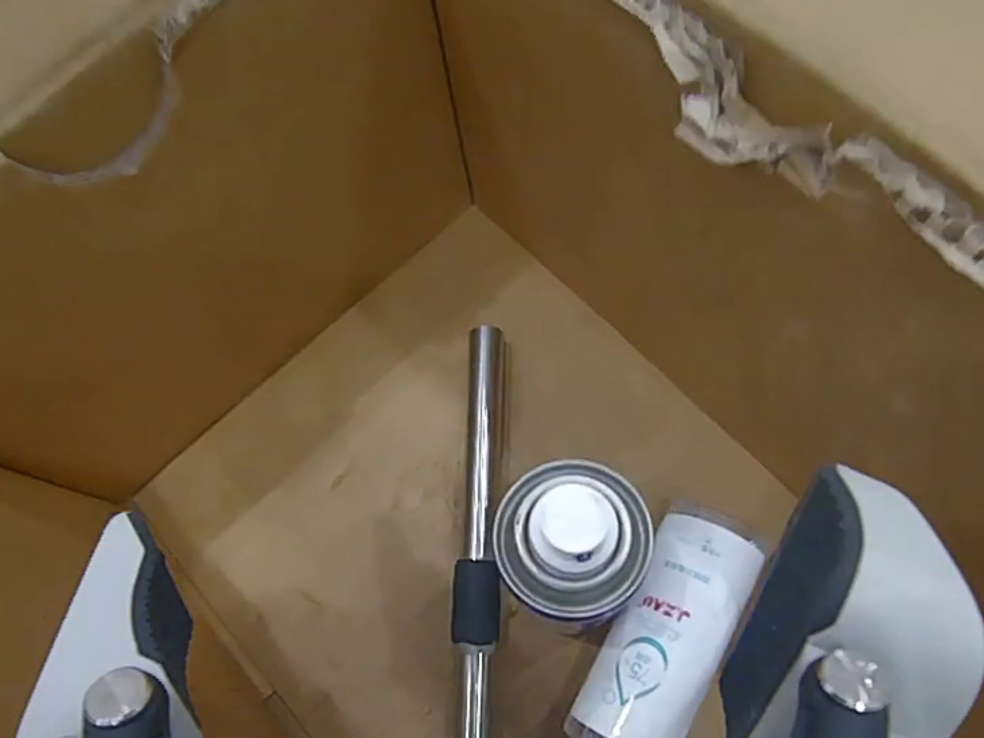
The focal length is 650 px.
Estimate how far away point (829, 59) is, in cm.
13.5
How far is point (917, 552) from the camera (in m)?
0.082
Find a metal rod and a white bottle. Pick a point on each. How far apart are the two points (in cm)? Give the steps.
Metal rod: pixel (479, 493), depth ~ 27.2 cm
White bottle: pixel (650, 643), depth ~ 21.9 cm
Offset across the image ~ 7.5 cm
Depth offset = 27.2 - 21.9 = 5.3 cm
Total distance = sqrt(offset across the image**2 + depth offset**2) = sqrt(7.5**2 + 5.3**2) = 9.2 cm
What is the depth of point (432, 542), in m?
0.278
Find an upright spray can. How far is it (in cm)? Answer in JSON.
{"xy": [572, 543], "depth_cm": 17.0}
